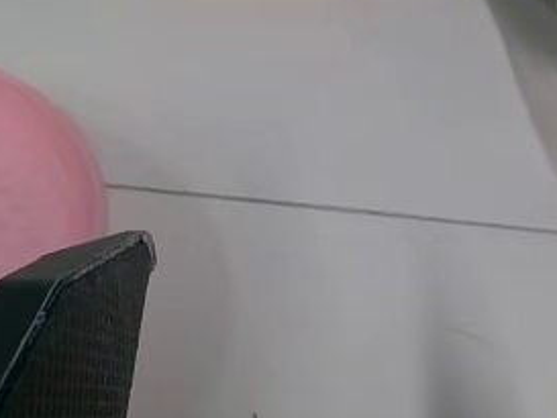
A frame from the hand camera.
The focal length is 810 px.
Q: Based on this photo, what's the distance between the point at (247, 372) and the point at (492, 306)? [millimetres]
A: 69 millimetres
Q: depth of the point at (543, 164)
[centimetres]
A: 27 centimetres
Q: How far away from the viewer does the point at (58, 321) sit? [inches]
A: 3 inches
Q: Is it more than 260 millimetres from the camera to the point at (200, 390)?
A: no
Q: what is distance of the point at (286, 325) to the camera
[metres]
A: 0.19 metres
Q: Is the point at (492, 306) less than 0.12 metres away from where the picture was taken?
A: no
